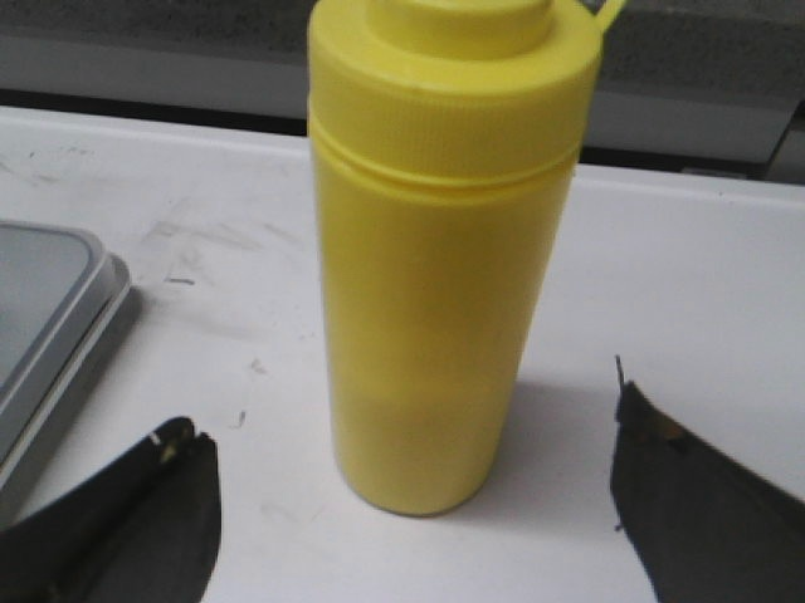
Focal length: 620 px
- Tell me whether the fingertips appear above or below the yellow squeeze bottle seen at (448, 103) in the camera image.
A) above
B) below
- B
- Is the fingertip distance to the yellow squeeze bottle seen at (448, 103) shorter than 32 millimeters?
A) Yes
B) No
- B
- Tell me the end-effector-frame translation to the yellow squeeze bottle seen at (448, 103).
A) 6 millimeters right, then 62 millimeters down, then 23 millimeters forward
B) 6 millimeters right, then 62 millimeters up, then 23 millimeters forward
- B
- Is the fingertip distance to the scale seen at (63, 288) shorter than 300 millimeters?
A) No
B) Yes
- B
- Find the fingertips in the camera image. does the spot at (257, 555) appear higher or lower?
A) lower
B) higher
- A
